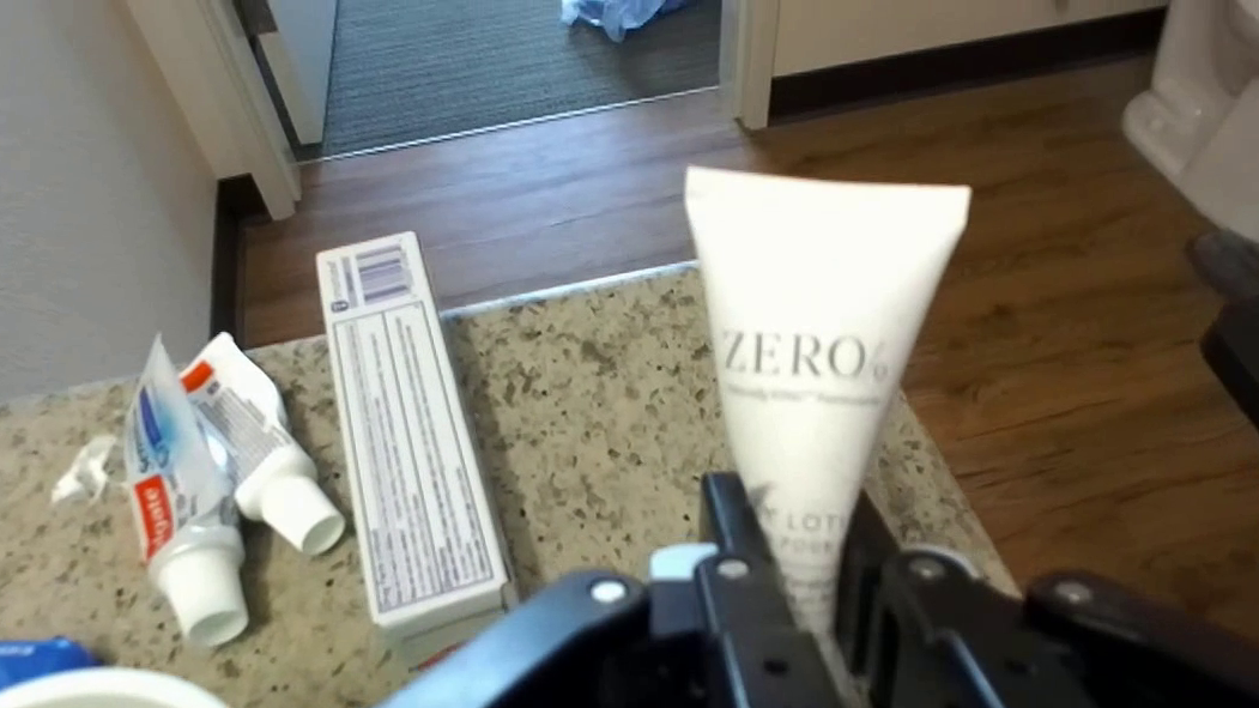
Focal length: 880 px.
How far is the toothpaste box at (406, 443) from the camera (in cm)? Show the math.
True size ≈ 3.4 cm
Opposite edges: (346, 460), (469, 427)
Size in the image = √((469 - 346)² + (460 - 427)²) = 127 px
Distance from the camera = focal length · true size / size in the image = 880 · 3.4 / 127 = 23.6 cm
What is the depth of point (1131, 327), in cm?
143.0
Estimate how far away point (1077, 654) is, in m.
0.11
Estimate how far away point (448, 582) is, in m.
0.22
